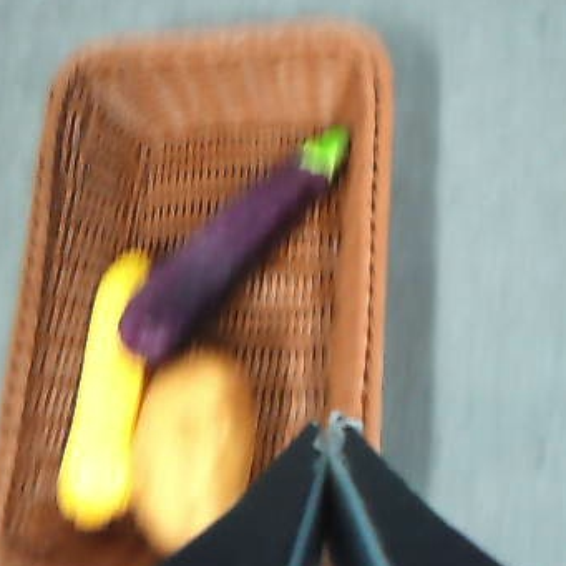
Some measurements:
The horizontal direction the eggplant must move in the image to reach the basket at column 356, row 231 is right.
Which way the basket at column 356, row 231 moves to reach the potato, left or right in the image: left.
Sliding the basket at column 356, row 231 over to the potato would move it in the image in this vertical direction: down.
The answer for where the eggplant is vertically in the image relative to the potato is up.
